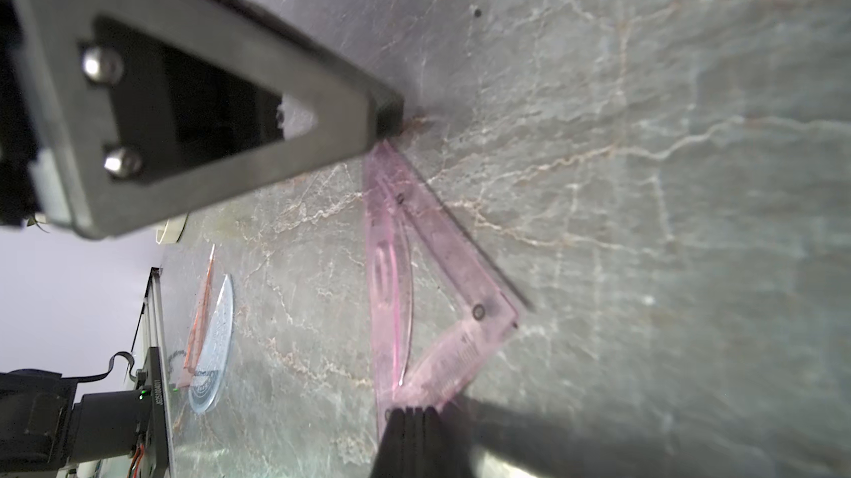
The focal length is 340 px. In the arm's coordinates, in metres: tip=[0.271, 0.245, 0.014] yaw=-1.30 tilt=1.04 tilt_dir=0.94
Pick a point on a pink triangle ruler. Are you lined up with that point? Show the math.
Pink triangle ruler: at (404, 205)
Going straight down, the gripper lands at: (432, 426)
Error right in the picture ≈ -0.012 m
Error up in the picture ≈ 0.069 m
Picture right, in the arm's axes = (cos(yaw), sin(yaw)) = (cos(-1.30), sin(-1.30)) = (0.267, -0.964)
Picture up, in the arm's axes = (-sin(yaw), cos(yaw)) = (0.964, 0.267)
Move = error right × picture right + error up × picture up = -0.012 × (0.267, -0.964) + 0.069 × (0.964, 0.267) = (0.063, 0.030) m
Goal = tip + move = (0.271, 0.245) + (0.063, 0.030) = (0.334, 0.275) m
Distance to move = √(0.063² + 0.030²) = 0.070 m
Lined up (within 0.02 m)? 0.070 ≥ 0.02, so no
